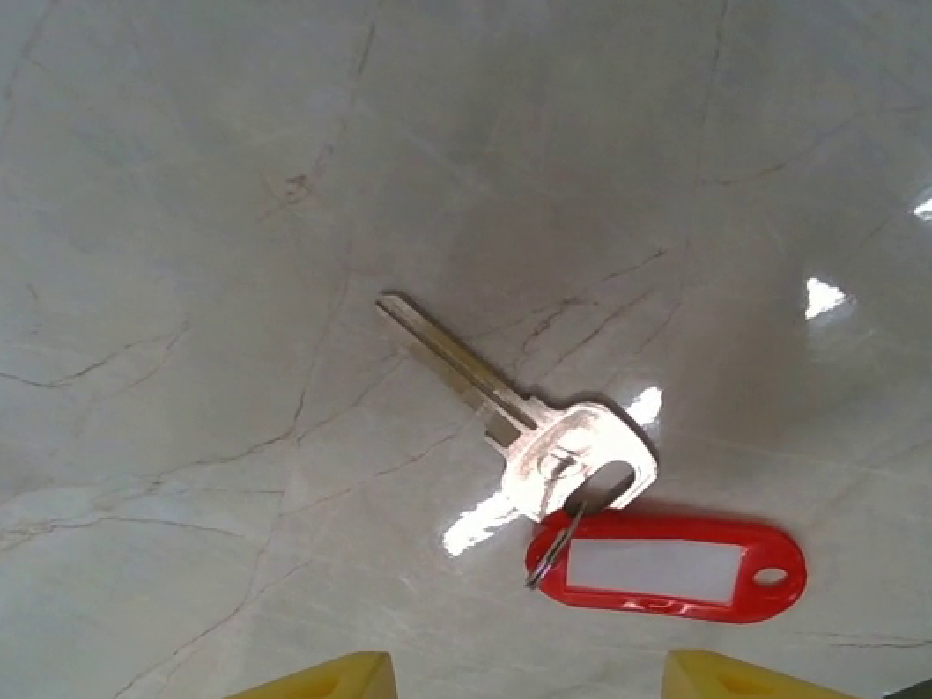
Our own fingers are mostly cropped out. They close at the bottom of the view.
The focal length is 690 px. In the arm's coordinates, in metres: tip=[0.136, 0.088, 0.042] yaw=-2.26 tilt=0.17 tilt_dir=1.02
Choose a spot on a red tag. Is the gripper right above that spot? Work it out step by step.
Red tag: pixel (673, 571)
Spot straight below the gripper: (554, 541)
Offset right in the image: about 0.021 m
Offset up in the image: about -0.005 m
Image right, in the arm's axes = (cos(yaw), sin(yaw)) = (cos(-2.26), sin(-2.26)) = (-0.636, -0.772)
Image up, in the arm's axes = (-sin(yaw), cos(yaw)) = (0.772, -0.636)
Move = offset right * image right + offset up * image up = 0.021 * (-0.636, -0.772) + (-0.005) * (0.772, -0.636) = (-0.017, -0.013) m
Target = tip + move = (0.136, 0.088) + (-0.017, -0.013) = (0.119, 0.075) m
Length of the move = sqrt((-0.017)^2 + (-0.013)^2) = 0.021 m
Lined up (within 0.02 m)? 0.021 >= 0.02, so no
